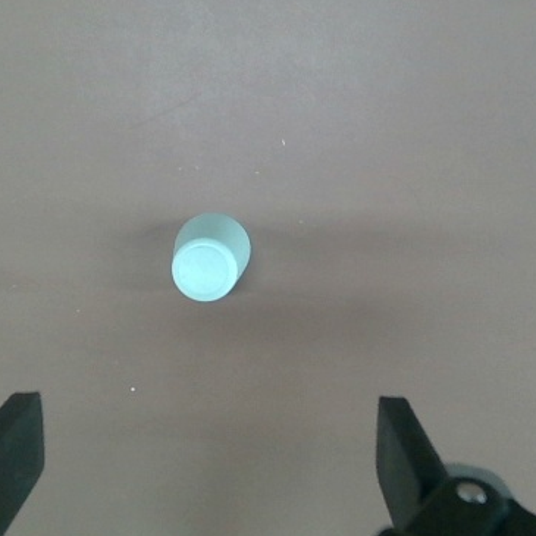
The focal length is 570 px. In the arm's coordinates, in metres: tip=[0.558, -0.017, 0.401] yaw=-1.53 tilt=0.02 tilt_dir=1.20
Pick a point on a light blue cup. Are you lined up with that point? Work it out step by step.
Light blue cup: pixel (212, 244)
Going straight down, the gripper lands at: (246, 219)
Gap right in the image ≈ -0.027 m
Gap up in the image ≈ -0.009 m
Image right, in the arm's axes = (cos(yaw), sin(yaw)) = (cos(-1.53), sin(-1.53)) = (0.041, -0.999)
Image up, in the arm's axes = (-sin(yaw), cos(yaw)) = (0.999, 0.041)
Move = gap right * image right + gap up * image up = -0.027 * (0.041, -0.999) + (-0.009) * (0.999, 0.041) = (-0.010, 0.027) m
Target = tip + move = (0.558, -0.017) + (-0.010, 0.027) = (0.548, 0.010) m
Length of the move = sqrt((-0.010)^2 + 0.027^2) = 0.029 m
Lined up (within 0.02 m)? 0.029 >= 0.02, so no
